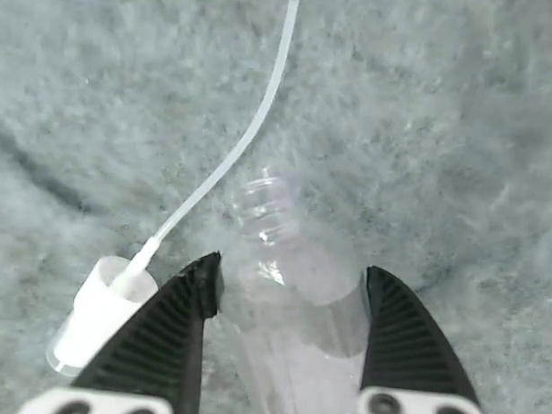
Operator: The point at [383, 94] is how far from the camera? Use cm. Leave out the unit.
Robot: 14.8
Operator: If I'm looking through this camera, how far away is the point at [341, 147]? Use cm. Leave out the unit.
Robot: 15.0
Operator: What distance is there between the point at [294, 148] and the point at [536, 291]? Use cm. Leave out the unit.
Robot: 12.2
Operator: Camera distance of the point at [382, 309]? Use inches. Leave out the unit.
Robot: 4.3
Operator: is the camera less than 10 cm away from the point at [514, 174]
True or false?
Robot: false
